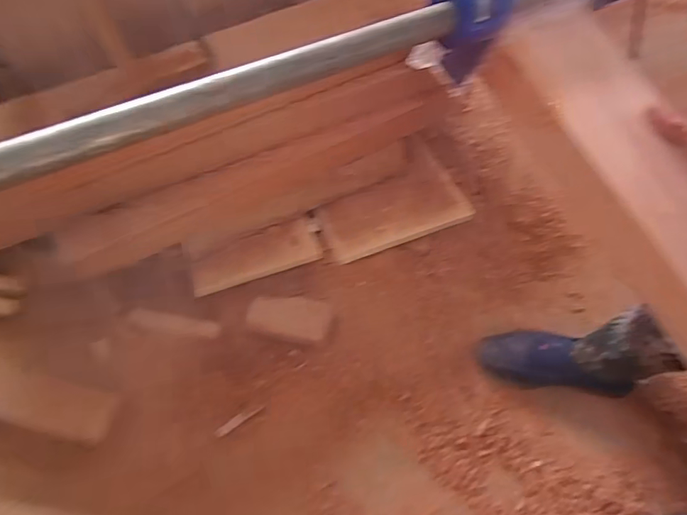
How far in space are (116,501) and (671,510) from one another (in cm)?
84.6

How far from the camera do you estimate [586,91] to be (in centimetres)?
42.9

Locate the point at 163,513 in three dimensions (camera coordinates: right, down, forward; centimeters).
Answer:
(-28.2, 40.2, 71.3)

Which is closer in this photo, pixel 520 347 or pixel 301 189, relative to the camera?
pixel 520 347

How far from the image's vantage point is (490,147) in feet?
3.631

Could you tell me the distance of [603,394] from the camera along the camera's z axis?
31.21 inches

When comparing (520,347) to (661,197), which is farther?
(520,347)

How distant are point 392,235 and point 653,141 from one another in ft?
1.781

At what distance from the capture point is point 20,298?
2.874 ft

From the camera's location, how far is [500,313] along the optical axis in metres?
0.882

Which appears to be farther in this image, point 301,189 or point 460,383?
point 301,189

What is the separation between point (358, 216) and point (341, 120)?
199mm

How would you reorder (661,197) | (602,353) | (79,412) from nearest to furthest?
(661,197) → (602,353) → (79,412)

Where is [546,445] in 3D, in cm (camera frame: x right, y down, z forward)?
(32.5, 30.2, 75.5)

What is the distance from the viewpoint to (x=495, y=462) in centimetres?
73.9

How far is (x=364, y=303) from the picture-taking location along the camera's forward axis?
885 millimetres

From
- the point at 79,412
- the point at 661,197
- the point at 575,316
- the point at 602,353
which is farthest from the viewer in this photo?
the point at 575,316

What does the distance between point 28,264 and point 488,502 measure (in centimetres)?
94.2

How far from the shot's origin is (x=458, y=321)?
0.871m

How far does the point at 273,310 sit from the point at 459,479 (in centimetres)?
41.5

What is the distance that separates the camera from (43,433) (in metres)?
0.764

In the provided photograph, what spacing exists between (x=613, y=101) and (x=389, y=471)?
612 mm

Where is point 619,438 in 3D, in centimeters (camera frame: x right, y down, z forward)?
(44.6, 29.3, 76.5)
